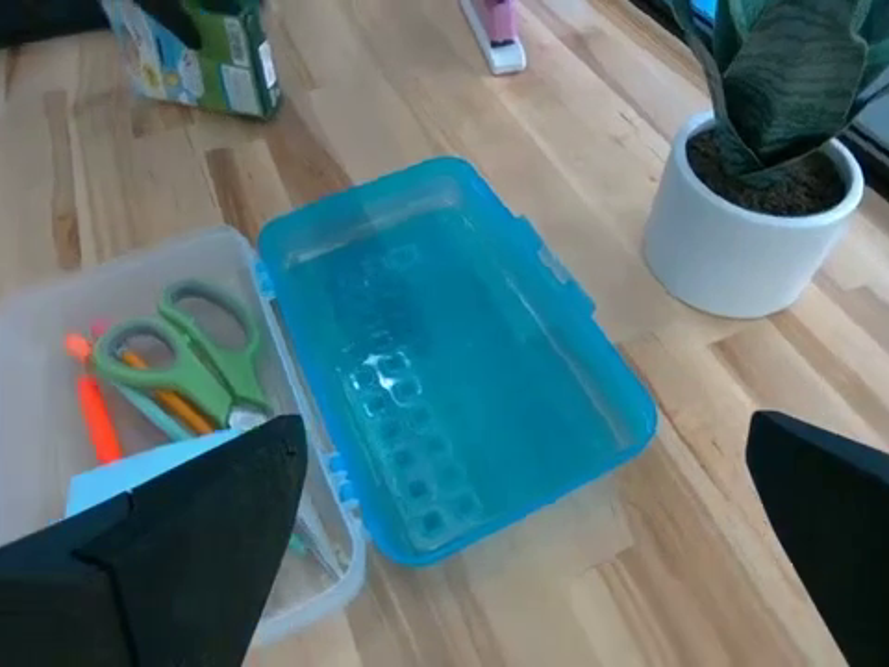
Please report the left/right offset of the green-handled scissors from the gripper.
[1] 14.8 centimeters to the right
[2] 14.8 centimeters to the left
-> 2
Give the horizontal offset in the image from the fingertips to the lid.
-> 0.7 centimeters to the left
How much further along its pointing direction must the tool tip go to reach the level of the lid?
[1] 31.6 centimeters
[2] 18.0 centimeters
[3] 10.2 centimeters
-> 2
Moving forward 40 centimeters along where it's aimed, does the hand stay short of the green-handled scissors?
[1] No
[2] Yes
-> 1
